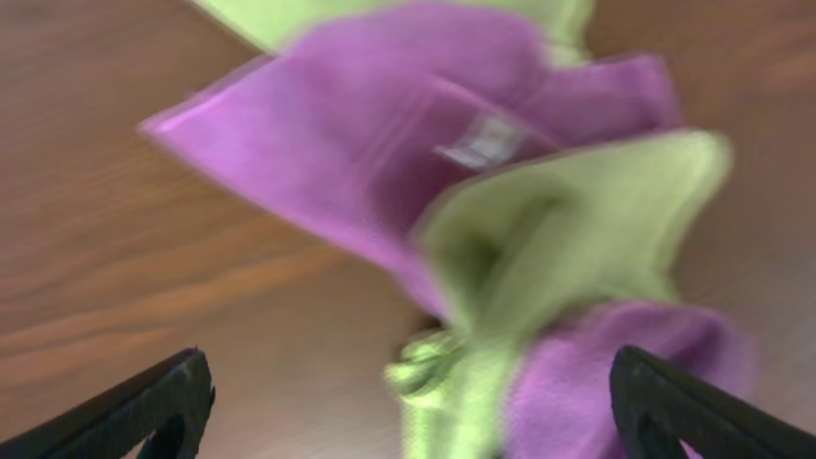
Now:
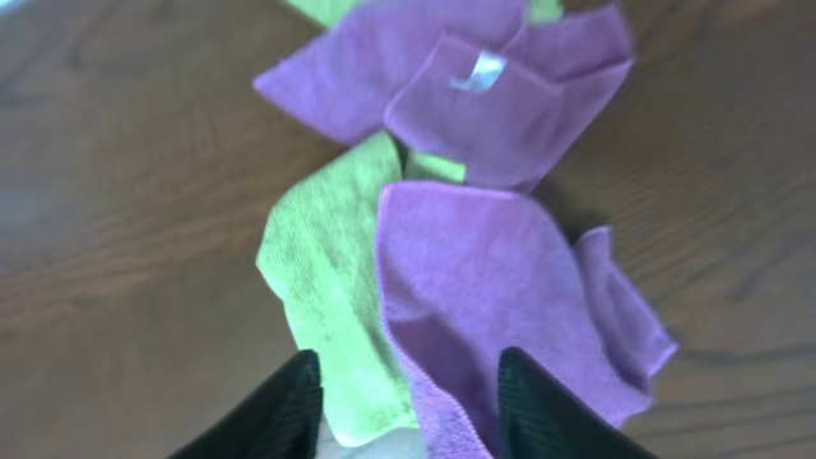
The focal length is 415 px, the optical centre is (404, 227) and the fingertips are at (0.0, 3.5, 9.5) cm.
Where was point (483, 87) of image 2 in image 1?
[484, 157]
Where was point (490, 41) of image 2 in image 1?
[494, 92]
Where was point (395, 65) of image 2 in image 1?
[365, 114]
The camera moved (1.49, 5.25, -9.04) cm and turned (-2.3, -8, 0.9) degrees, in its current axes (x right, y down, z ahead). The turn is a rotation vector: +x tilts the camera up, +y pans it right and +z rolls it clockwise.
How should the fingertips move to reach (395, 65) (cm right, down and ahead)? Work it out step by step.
Same point in image 1: (365, 114)
Lens distortion: small
Without the rotation = (365, 114) rotated by (2.3, 8, -0.9) degrees = (421, 97)
Shift in y = 97 − 65 = 32 px
Pixels from centre = 97 − 227 = -130 px
Depth = (focal length × move down − pixels from centre × move ahead) / shift = (415 × 5.25 − (-130) × (-9.04)) / 32 = (2178.75 − 1175.2) / 32 = 1003.55 / 32 = 31.4 cm
Right of the camera = (x − centre x) × depth / focal length = (395 − 404) × 31.4 / 415 = -0.7 cm
Down from the camera = (y − centre y) × depth / focal length = (65 − 227) × 31.4 / 415 = -12.3 cm
Offset = (right, down, depth) − fingertips = (-0.7, -12.3, 31.4) − (0.0, 3.5, 9.5) = (-0.7, -15.8, 21.9) cm
If I closed now, would that point be between the fingertips? no
